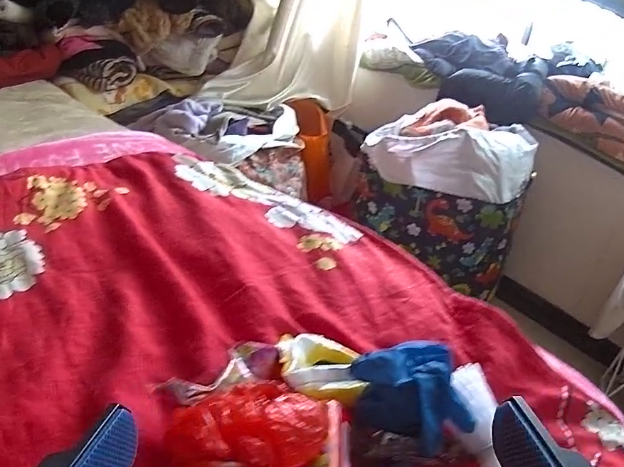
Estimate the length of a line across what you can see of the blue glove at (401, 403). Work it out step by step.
Physical size ~ 6.1 cm
Edge pixels: (358, 420), (452, 385)
Size in the image = sqrt((452 - 358)**2 + (420 - 385)**2) = 100 px
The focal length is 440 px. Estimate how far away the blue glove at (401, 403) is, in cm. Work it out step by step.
Distance from the camera = focal length * physical size / size in the image = 440 * 6.1 / 100 = 26.8 cm
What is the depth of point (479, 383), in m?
0.269
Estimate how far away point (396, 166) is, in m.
1.125
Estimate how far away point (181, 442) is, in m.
0.175
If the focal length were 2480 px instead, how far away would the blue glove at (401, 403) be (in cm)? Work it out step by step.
Distance from the camera = focal length * physical size / size in the image = 2480 * 6.1 / 100 = 151.3 cm
